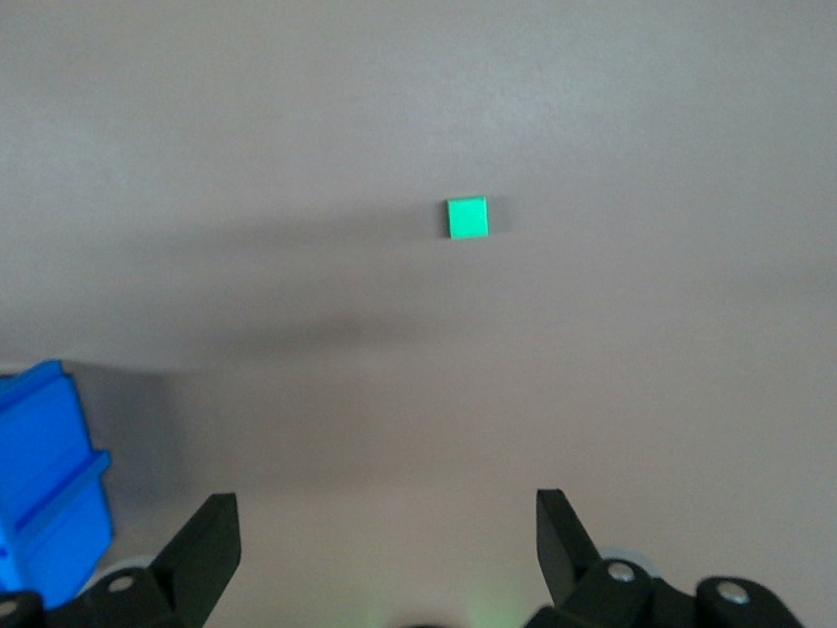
Ignore everything else; how wide is the green cube? In m, please.
0.038 m

Say the depth of the bin. In m, please.
0.508 m

For the log: distance between the bin seen at (46,478) and the green cube seen at (467,217)? In m, please.
0.496 m

